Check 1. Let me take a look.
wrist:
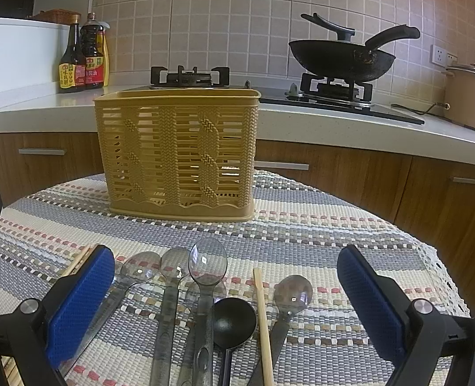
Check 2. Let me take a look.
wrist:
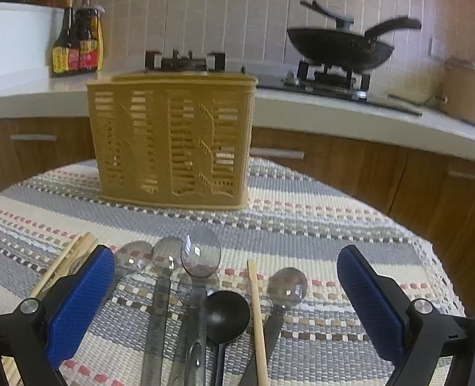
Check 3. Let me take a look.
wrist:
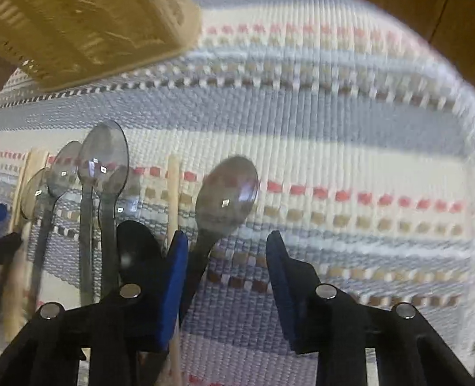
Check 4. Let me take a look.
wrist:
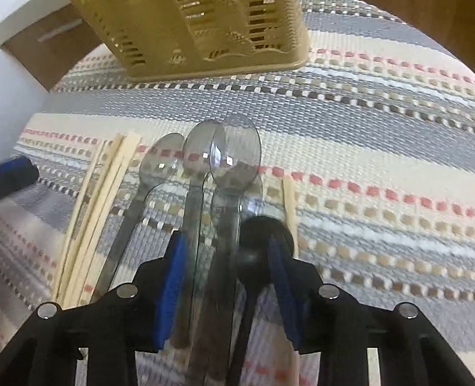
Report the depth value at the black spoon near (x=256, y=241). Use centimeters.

Approximately 15.5 centimeters.

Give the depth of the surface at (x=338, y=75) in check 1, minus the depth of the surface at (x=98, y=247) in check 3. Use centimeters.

44.8 centimeters.

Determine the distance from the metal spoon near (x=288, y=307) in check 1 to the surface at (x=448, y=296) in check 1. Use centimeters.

Approximately 17.3 centimeters.

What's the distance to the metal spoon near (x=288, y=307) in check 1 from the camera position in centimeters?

Approximately 21.0 centimeters.

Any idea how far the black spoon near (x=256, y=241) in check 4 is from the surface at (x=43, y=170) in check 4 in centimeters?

Approximately 25.4 centimeters.

